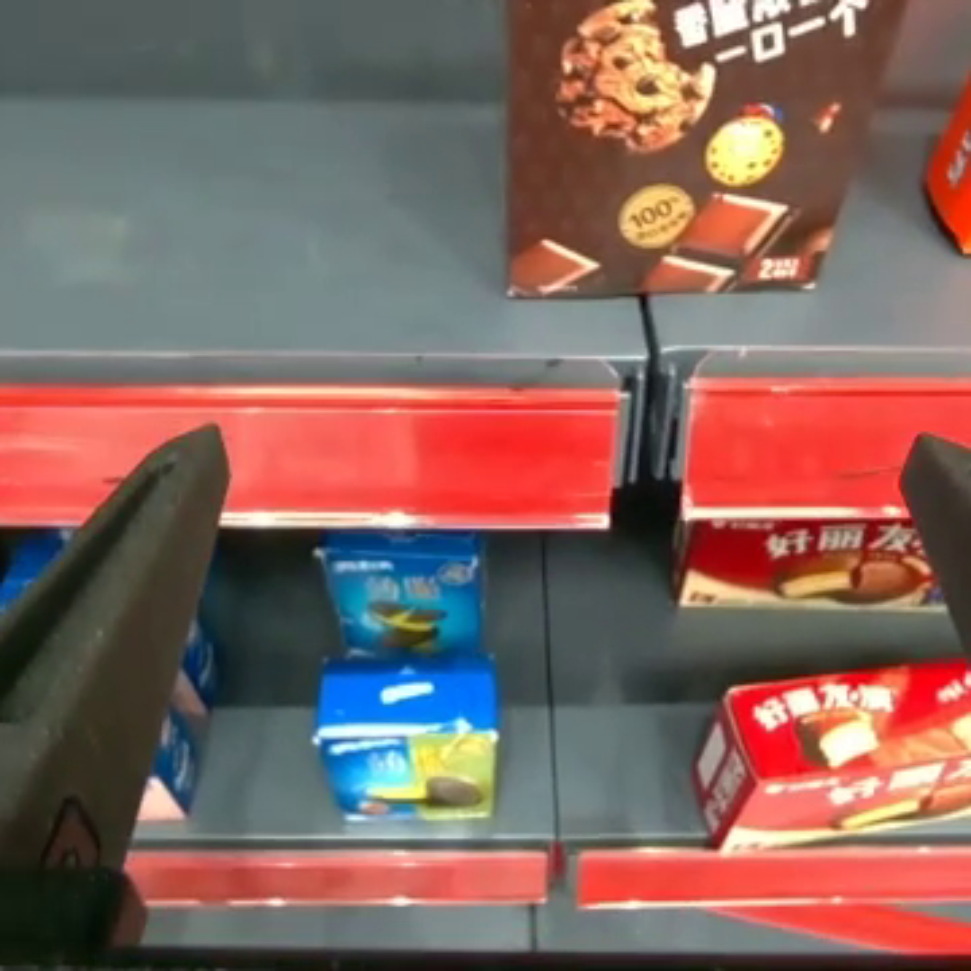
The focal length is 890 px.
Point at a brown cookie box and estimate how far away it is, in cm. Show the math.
Position in the image: (689, 103)
Edge pixels: (508, 148), (859, 148)
Apparent span = 859 - 508 = 351 px
Real span ≈ 8.7 cm
Distance from the camera = focal length * real span / apparent span = 890 * 8.7 / 351 = 22.1 cm
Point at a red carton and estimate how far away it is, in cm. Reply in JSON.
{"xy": [850, 753], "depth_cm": 46.3}
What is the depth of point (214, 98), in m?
0.325
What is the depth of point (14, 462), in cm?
24.0
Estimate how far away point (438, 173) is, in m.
0.294
